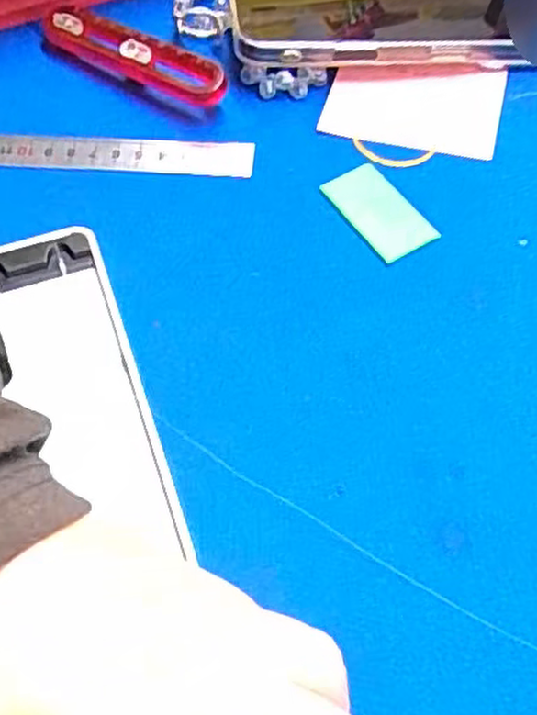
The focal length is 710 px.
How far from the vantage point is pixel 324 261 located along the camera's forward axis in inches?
11.29

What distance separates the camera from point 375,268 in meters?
0.28

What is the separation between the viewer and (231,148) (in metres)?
0.32

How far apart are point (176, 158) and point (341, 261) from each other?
9.1 cm

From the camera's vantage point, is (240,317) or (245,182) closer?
(240,317)

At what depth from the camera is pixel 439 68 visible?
1.099 ft

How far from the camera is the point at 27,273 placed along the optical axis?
0.28 metres

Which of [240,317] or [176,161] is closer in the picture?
[240,317]

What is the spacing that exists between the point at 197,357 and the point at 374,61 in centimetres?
16.7

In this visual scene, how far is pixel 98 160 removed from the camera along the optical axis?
315 millimetres

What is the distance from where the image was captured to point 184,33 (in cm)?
34.9

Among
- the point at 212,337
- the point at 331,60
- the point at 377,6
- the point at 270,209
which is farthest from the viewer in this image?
the point at 377,6

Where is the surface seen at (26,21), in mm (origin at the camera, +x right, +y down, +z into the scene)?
(-124, -171, 366)

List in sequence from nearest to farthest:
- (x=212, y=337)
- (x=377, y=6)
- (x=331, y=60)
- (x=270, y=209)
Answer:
(x=212, y=337) → (x=270, y=209) → (x=331, y=60) → (x=377, y=6)

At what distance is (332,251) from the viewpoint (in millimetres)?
288

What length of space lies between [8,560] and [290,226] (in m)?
0.19

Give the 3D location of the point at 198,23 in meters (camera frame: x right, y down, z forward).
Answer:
(-0.035, -0.165, 0.357)

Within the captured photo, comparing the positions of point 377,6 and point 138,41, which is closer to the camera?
point 138,41

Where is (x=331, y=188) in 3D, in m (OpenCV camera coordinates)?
(0.026, -0.071, 0.303)

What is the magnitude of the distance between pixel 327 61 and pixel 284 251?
10.3 cm

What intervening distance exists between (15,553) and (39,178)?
214 millimetres

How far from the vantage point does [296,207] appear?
0.30 meters

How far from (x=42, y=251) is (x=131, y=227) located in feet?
0.13
